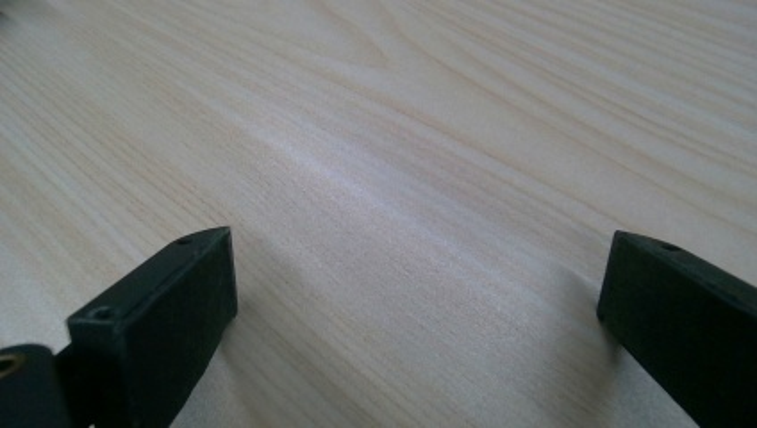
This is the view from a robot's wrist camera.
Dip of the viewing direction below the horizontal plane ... 62 deg
